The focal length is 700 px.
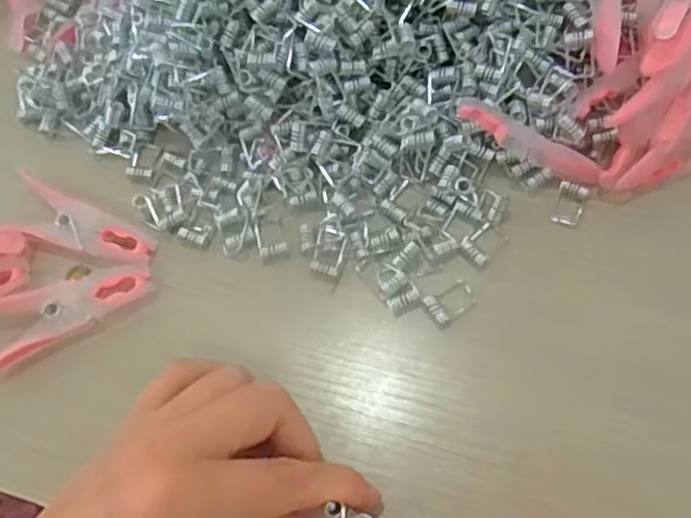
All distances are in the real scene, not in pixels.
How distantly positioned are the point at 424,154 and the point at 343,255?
6.4cm

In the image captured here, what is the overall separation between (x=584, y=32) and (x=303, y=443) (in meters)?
0.223

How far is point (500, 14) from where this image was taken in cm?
32.8

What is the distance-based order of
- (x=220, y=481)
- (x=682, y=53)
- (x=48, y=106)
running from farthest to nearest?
1. (x=48, y=106)
2. (x=682, y=53)
3. (x=220, y=481)

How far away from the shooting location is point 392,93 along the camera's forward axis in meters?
0.339

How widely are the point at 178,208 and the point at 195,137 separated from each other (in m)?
0.038

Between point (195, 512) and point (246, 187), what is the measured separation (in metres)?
0.160

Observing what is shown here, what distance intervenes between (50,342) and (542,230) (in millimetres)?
231

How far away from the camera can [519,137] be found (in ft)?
1.056

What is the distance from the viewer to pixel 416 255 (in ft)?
1.067

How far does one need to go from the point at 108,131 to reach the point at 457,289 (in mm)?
195

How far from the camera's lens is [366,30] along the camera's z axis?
328 millimetres

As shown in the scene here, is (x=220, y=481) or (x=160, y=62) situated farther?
(x=160, y=62)

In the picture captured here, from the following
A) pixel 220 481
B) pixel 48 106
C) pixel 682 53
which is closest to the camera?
pixel 220 481

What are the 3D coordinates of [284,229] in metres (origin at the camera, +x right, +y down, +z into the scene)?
(-0.029, -0.014, 0.340)

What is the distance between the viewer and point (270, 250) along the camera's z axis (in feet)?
1.088

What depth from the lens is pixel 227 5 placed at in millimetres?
333

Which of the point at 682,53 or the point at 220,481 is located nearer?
the point at 220,481

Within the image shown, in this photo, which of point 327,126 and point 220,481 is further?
point 327,126

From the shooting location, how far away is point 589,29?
0.318 m

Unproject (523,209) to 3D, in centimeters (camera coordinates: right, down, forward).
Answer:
(8.6, -2.4, 33.2)

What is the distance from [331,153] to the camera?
34.1 cm

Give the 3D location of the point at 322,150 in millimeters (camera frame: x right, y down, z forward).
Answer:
(-11, -53, 338)
